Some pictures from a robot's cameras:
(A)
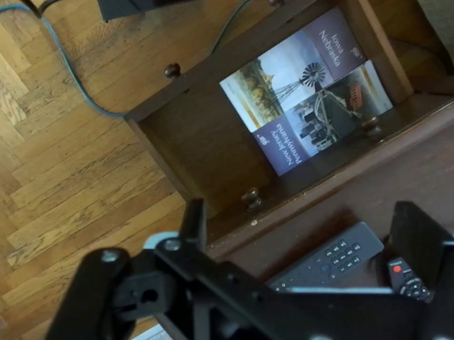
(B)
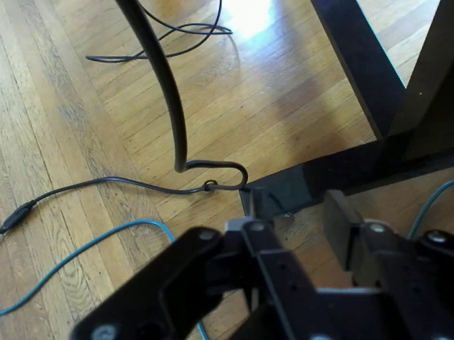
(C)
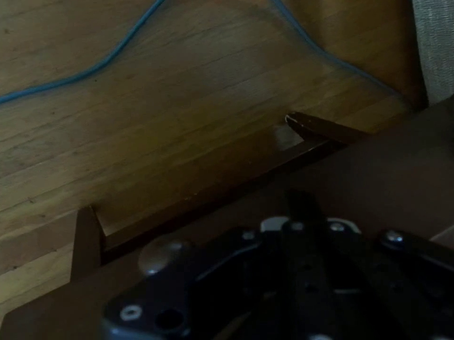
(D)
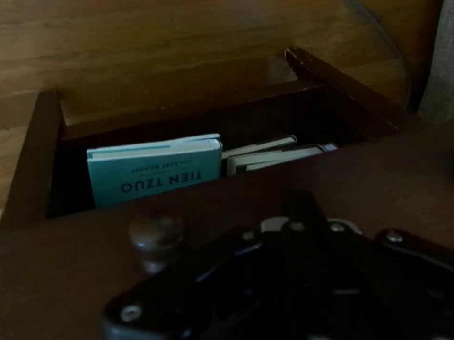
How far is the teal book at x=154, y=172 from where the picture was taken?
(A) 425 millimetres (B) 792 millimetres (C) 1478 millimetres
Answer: (A)
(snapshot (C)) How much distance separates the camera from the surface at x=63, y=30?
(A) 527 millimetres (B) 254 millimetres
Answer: (A)
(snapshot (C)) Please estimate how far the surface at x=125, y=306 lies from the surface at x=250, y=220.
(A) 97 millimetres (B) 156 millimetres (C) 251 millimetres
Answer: (A)
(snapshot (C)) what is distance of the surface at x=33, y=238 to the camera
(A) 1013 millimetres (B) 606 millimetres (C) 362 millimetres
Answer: (B)
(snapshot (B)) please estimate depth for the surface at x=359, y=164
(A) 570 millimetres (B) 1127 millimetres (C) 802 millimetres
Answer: (A)
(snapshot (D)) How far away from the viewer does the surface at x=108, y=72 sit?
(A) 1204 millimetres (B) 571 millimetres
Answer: (B)
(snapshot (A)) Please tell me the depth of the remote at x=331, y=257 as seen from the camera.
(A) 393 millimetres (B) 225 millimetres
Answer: (A)
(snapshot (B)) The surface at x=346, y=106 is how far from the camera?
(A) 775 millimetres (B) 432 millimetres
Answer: (A)
